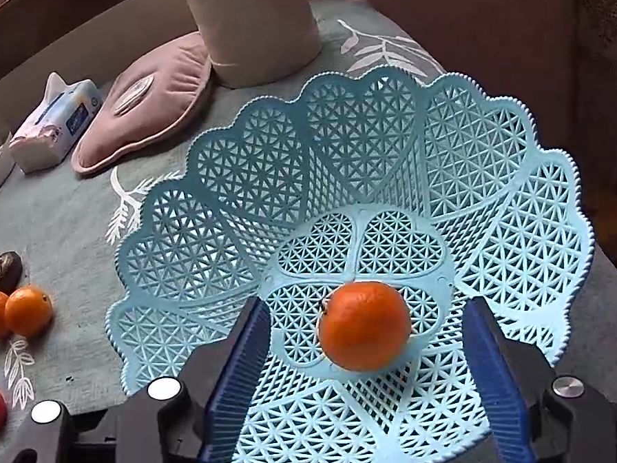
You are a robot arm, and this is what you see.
Hit the light blue lattice basket near 430,191 sideways toward the farthest side edge of the frame. Which way is that, right or left? Return JSON.

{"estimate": "left"}

Which image direction, right or left, takes a centred tool away from the light blue lattice basket near 430,191? Return JSON.

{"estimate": "left"}

